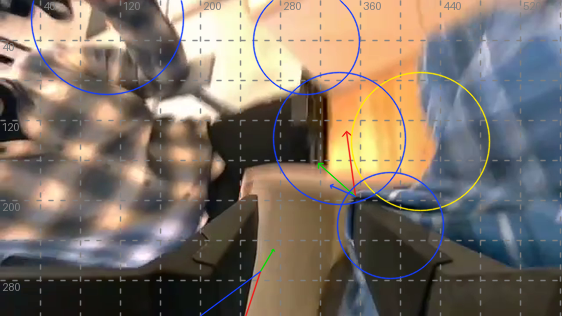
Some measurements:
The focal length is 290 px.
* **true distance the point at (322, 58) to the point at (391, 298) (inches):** 12
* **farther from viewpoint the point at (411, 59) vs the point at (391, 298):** point at (411, 59)
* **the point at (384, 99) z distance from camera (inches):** 15
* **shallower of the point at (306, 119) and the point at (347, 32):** point at (347, 32)
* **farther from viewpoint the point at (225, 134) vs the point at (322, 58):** point at (225, 134)
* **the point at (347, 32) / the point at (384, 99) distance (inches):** 5
